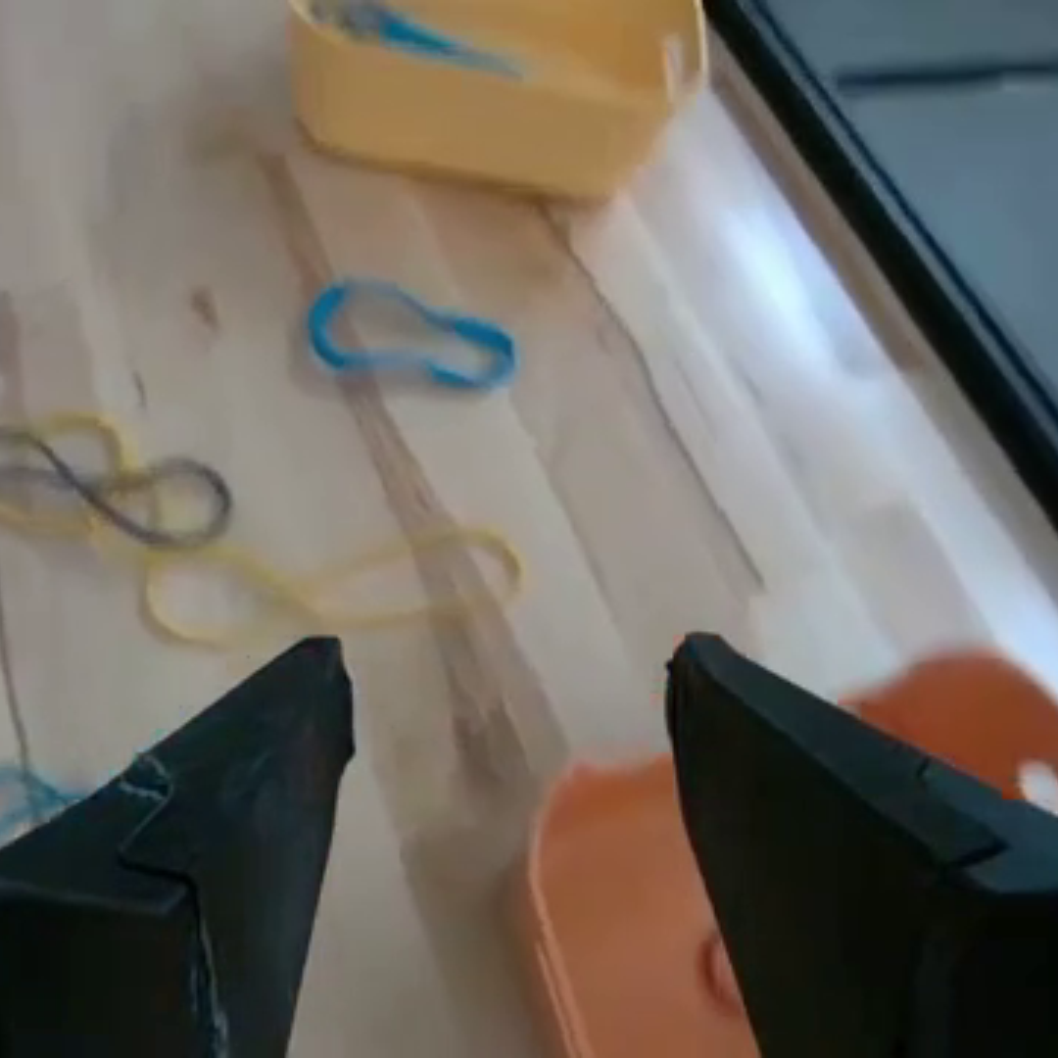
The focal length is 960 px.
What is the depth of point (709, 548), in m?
0.321
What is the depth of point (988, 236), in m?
1.822
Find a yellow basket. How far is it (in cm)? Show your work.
Position in the image: (545, 130)
Edge pixels: (295, 99), (683, 99)
Size in pixels = 683 - 295 = 388 px
Physical size ≈ 14.0 cm
Depth = focal length × physical size / size in pixels = 960 × 14.0 / 388 = 34.6 cm
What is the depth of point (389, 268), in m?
0.351
